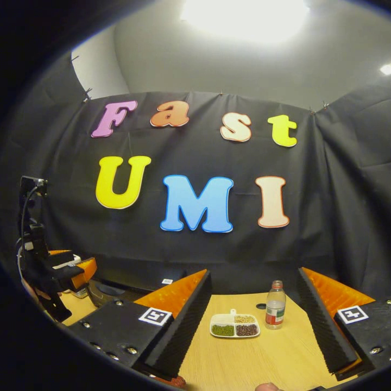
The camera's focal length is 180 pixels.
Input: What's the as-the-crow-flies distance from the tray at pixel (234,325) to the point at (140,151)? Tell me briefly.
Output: Somewhere around 937 mm.
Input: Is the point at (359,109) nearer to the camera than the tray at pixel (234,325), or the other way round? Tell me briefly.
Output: The tray at pixel (234,325), I think.
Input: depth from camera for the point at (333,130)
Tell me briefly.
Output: I'd estimate 742 mm.
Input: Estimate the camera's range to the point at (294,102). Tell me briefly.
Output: Roughly 1041 mm from the viewpoint.
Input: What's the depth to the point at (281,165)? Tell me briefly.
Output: 817 mm from the camera.
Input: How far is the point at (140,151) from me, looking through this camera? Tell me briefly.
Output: About 873 mm.
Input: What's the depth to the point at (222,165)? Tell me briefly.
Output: 827 mm.
